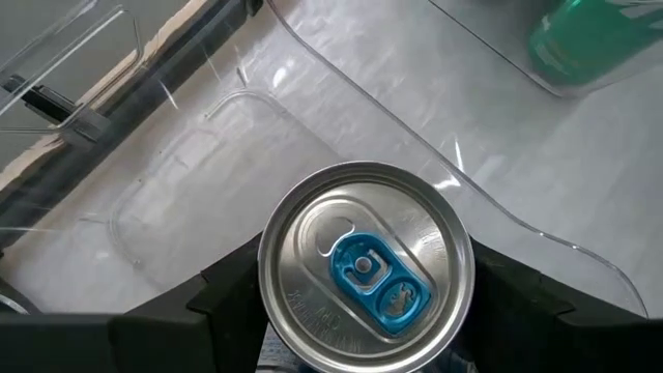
What's the camera's distance to the point at column 318, row 16?
A) 0.516 metres B) 1.046 metres C) 0.254 metres D) 2.124 metres
C) 0.254 metres

Need depth of the green can @ column 596, row 42 from the camera.
A) 0.208 metres B) 0.100 metres
A) 0.208 metres

The point at column 448, row 236 vs the point at column 518, row 105: is the first one nearer the camera?
A) Yes B) No
A) Yes

